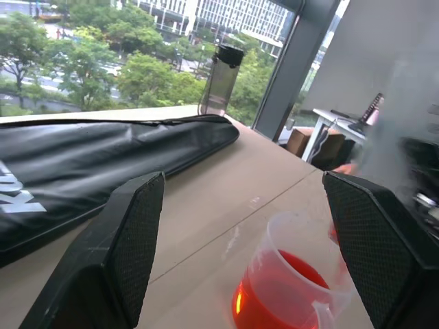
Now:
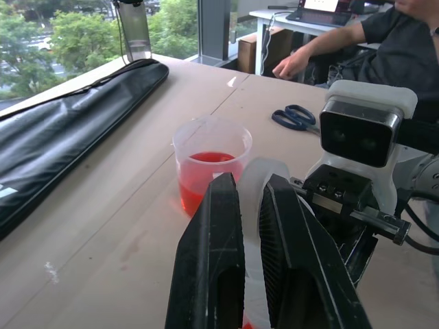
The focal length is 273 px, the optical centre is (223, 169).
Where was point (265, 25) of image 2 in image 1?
[324, 125]
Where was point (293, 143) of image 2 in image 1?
hidden
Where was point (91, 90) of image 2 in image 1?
[160, 126]
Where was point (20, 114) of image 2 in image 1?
[85, 123]
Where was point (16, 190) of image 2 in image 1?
[44, 210]
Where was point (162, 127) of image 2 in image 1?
[223, 192]
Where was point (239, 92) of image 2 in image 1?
[306, 183]
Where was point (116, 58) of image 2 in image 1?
[188, 104]
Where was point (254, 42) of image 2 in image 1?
[307, 136]
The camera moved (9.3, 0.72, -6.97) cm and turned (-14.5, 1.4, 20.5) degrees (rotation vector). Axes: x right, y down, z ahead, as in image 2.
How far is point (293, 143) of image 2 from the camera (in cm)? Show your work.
In image 1: hidden, so can't triangulate
Depth ≈ 47.0 cm
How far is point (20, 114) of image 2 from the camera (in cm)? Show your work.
In image 1: (85, 123)
Lens distortion: too large to triangulate
Depth ≈ 44.0 cm
